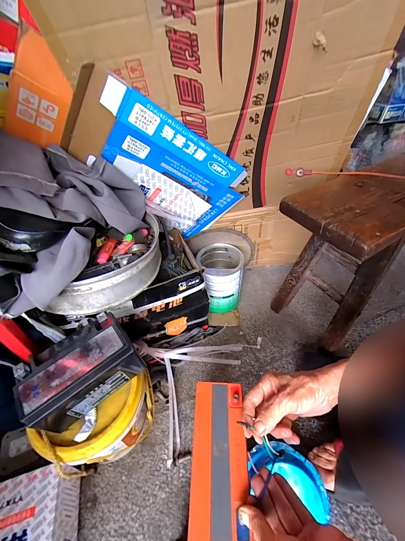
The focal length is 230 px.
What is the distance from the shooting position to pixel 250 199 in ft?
1.82

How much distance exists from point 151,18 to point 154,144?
14.7 centimetres

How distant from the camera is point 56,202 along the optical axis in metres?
0.34

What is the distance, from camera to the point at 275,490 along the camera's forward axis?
28.1 cm

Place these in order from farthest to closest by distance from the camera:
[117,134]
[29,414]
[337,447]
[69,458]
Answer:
[337,447], [117,134], [69,458], [29,414]

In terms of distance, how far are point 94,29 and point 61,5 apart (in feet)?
0.11

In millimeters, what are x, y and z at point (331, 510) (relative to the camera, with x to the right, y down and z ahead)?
(218, 407, 396)

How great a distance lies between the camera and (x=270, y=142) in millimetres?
429

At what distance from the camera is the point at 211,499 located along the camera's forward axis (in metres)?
0.28

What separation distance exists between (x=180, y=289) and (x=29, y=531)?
405mm

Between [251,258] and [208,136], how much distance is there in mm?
411

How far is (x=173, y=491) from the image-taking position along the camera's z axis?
16.26 inches

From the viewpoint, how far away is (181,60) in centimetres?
30.2

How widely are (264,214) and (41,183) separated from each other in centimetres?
47.5

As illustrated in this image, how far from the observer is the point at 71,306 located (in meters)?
0.37

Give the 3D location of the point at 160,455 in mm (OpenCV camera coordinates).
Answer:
(-80, 355, 449)

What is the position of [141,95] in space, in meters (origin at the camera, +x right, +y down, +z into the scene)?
(-0.085, -0.245, 0.328)

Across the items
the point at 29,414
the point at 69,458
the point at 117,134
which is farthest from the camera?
the point at 117,134

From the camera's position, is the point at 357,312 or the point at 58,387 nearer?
the point at 58,387

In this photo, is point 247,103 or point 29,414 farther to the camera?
point 247,103

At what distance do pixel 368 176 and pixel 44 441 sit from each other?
25.91 inches

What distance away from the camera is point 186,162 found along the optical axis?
1.397ft

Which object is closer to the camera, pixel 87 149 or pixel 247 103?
pixel 247 103
